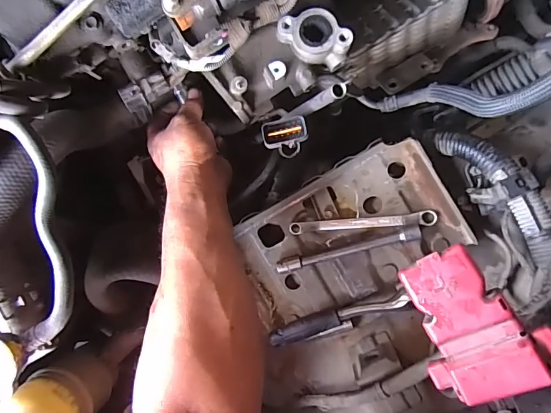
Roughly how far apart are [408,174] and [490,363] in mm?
251

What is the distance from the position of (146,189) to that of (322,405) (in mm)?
332

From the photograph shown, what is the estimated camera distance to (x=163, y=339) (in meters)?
0.326

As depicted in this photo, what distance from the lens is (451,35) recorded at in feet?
1.745

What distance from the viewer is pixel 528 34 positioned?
59.0 cm

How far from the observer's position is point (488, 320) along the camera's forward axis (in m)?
0.279

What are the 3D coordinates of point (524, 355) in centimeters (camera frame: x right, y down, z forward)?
(15.4, 9.3, 27.1)

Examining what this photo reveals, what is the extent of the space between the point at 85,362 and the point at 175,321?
17.5cm

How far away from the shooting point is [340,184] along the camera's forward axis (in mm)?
500

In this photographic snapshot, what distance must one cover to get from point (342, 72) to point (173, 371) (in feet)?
1.212

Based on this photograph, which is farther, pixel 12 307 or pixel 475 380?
pixel 12 307

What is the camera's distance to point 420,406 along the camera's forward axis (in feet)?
1.442

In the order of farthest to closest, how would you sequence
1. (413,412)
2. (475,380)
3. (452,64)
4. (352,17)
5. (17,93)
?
1. (452,64)
2. (352,17)
3. (413,412)
4. (17,93)
5. (475,380)

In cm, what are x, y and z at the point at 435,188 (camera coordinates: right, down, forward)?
(18.0, -2.0, 48.5)

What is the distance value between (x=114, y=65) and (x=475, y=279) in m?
0.390

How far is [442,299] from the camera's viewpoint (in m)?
0.291

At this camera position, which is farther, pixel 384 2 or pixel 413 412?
pixel 384 2

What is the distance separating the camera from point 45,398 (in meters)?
0.357

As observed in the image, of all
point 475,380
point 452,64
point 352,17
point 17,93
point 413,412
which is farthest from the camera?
point 452,64

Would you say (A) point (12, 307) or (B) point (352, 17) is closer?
(A) point (12, 307)

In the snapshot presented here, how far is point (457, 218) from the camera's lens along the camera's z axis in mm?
485

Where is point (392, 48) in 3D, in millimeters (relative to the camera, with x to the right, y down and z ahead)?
(137, -186, 500)

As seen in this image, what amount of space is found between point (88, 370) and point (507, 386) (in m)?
0.385
